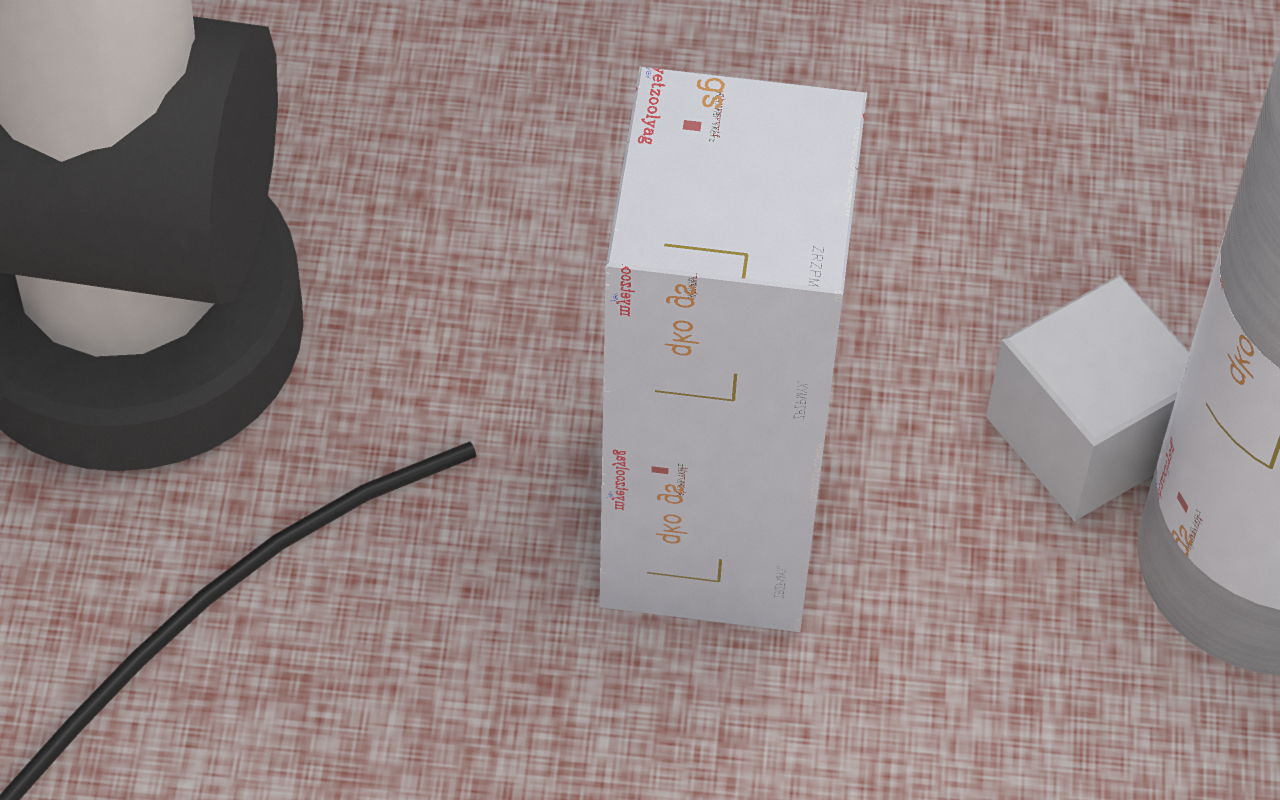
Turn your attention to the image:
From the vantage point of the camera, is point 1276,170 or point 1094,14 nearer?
point 1276,170

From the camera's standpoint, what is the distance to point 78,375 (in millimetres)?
1011

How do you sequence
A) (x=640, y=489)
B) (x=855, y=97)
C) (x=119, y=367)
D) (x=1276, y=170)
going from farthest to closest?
(x=119, y=367) > (x=640, y=489) > (x=855, y=97) > (x=1276, y=170)

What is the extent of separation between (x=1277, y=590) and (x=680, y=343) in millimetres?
212

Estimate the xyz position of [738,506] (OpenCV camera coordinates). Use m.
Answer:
(0.030, 0.032, 0.945)

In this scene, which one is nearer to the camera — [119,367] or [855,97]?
[855,97]

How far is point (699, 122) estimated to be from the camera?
87.9cm

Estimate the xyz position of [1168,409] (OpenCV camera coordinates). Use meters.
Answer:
(0.168, 0.003, 1.003)

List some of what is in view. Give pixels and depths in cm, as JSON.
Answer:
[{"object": "cube", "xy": [1089, 395], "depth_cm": 99.8}]

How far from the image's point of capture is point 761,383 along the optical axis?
889 mm

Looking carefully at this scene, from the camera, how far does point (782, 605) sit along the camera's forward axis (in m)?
0.991

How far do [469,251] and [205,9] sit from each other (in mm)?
146

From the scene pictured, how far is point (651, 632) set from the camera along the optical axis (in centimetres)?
100.3

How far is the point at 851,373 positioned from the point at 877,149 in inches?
3.79

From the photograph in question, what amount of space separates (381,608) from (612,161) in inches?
7.68

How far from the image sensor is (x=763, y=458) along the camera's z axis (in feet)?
3.022

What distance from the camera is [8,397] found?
3.314 feet

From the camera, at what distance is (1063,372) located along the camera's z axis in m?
1.003
